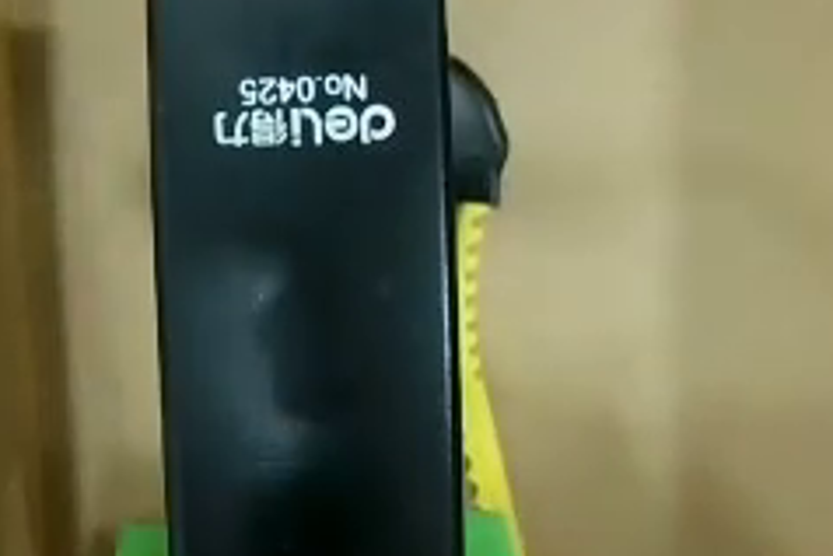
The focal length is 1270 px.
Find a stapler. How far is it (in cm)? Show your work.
Location: (299, 424)
Endpoints: (167, 484), (461, 478)
Size in the image = √((461 - 167)² + (484 - 478)²) = 294 px
Real size ≈ 2.6 cm
Distance from the camera = focal length × real size / size in the image = 1270 × 2.6 / 294 = 11.2 cm
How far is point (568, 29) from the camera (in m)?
0.203
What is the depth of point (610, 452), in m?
0.209
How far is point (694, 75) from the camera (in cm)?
20.3
